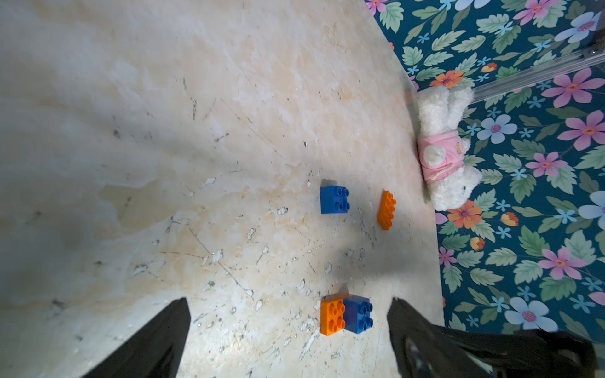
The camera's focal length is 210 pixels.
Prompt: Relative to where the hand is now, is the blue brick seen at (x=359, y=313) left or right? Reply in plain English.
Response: In this image, the blue brick seen at (x=359, y=313) sits on the gripper's right.

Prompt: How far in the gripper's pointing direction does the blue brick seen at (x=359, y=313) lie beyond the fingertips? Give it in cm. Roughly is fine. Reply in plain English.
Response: Only counting the approach direction, the blue brick seen at (x=359, y=313) is forward of the fingertip plane by 9 cm.

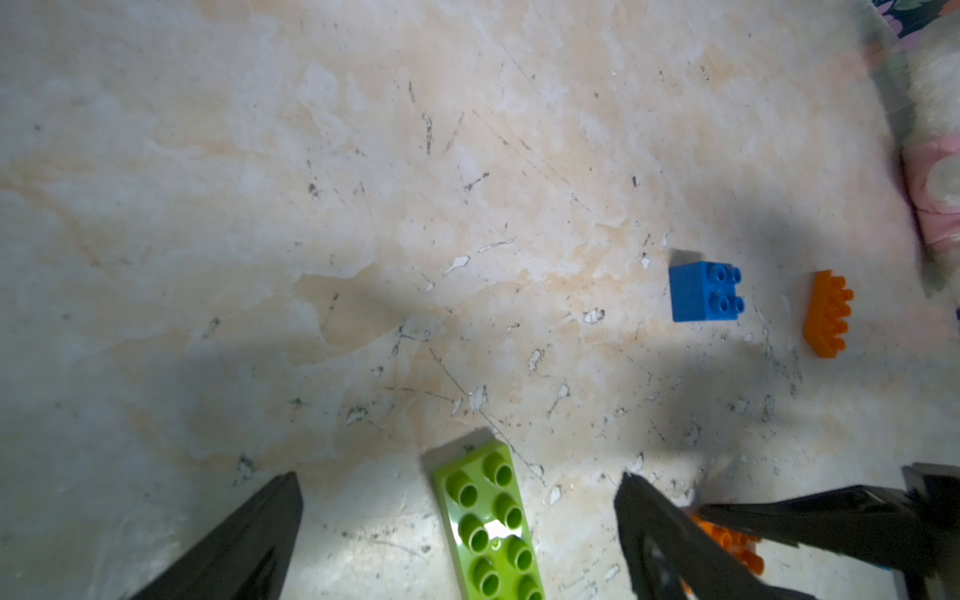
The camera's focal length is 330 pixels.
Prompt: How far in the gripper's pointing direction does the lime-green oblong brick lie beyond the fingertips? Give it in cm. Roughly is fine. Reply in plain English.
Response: Only counting the approach direction, the lime-green oblong brick is forward of the fingertip plane by 2 cm.

